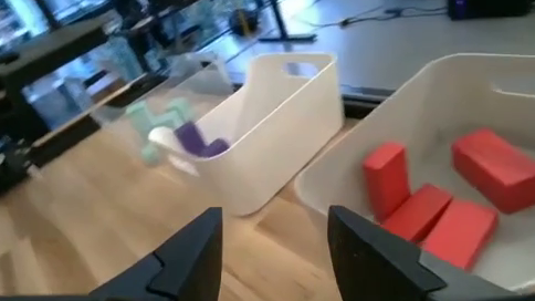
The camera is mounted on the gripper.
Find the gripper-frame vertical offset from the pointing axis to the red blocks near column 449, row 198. It's 6.3 centimetres down in the gripper's frame.
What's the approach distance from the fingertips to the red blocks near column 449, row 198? About 14.1 centimetres, forward only.
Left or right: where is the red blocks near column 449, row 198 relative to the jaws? That's right.
